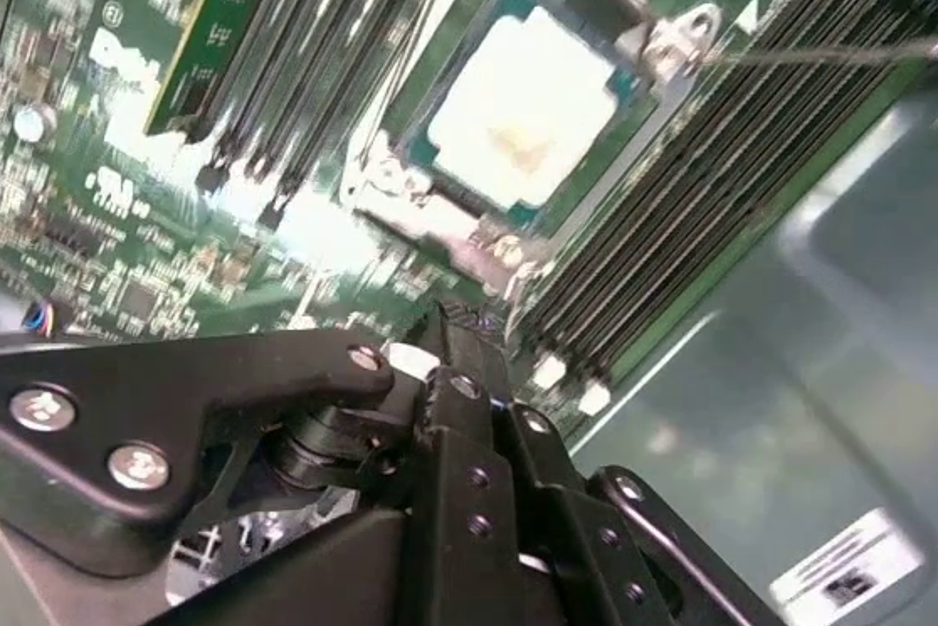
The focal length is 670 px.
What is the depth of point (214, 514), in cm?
9.5
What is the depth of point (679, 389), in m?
0.222
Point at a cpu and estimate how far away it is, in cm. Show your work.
Location: (523, 106)
Edge pixels: (463, 69), (584, 154)
Size in the image = sqrt((584 - 463)**2 + (154 - 69)**2) = 148 px
Physical size ~ 4.3 cm
Depth = focal length * physical size / size in the image = 670 * 4.3 / 148 = 19.5 cm
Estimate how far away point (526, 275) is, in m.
0.223
